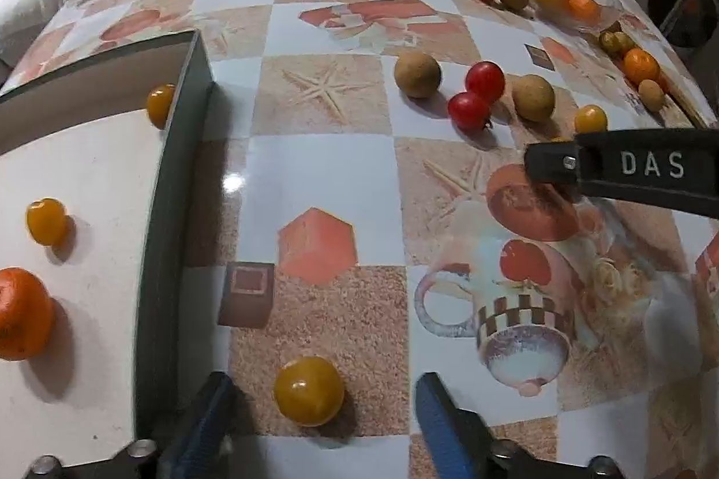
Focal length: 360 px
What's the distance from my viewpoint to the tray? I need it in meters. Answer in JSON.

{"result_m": 0.123}

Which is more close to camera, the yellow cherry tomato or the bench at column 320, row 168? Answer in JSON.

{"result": "yellow cherry tomato"}

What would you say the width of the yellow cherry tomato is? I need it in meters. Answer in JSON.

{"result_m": 0.023}

